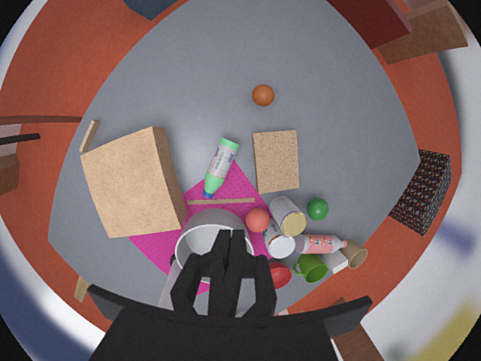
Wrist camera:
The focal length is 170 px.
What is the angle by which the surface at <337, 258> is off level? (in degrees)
90°

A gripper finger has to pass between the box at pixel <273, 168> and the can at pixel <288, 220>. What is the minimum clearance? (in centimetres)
2 cm

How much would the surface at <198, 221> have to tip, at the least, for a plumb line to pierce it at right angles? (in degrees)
88°

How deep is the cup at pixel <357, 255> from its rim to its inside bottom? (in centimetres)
9 cm

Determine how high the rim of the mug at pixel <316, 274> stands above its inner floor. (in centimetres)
8 cm

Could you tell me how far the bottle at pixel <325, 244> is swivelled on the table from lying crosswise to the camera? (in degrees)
11°

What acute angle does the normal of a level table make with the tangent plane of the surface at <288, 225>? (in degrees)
90°

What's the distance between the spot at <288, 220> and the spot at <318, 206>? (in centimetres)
13 cm

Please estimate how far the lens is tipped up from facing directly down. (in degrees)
15°

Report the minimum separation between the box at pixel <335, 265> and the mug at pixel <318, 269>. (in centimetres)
2 cm

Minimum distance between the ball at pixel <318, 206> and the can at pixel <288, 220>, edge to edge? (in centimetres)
4 cm

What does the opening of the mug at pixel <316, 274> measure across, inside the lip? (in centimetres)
8 cm

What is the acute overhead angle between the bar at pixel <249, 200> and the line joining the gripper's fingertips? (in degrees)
0°

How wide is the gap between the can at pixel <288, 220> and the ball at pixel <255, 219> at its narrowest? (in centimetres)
1 cm

